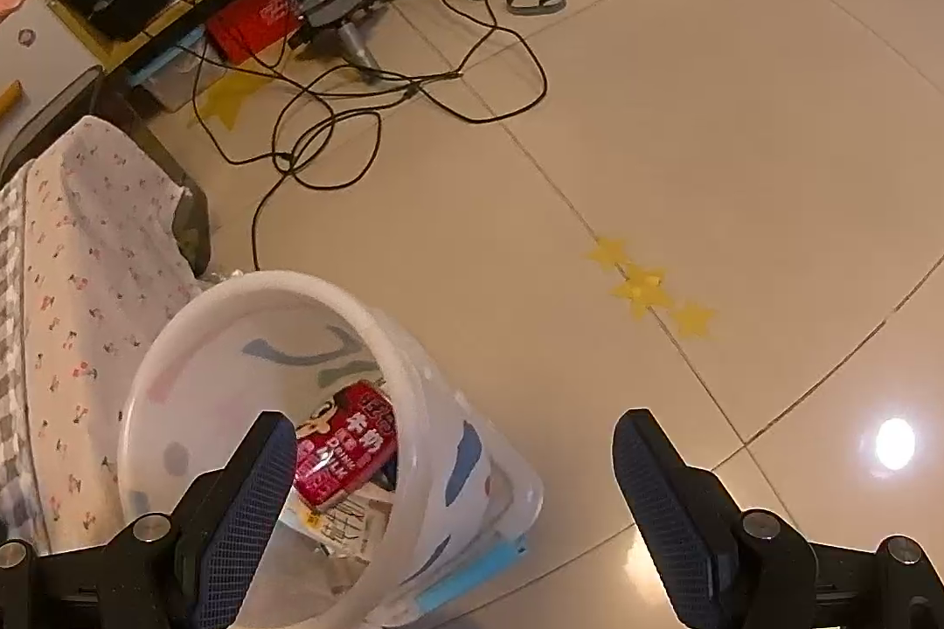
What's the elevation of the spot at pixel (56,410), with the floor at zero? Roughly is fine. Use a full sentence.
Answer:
Relative to the floor, the height of the spot at pixel (56,410) is 31 centimetres.
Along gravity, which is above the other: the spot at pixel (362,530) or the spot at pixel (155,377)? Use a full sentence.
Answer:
The one that's higher is the spot at pixel (155,377).
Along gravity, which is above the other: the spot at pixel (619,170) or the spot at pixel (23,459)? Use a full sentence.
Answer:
Of the spot at pixel (619,170) and the spot at pixel (23,459), the spot at pixel (23,459) is higher.
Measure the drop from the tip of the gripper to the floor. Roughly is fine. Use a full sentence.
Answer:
To bring its tips level with the floor, the hand must descend 38 centimetres.
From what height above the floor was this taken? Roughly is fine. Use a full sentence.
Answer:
The camera is 51 centimetres above the floor.
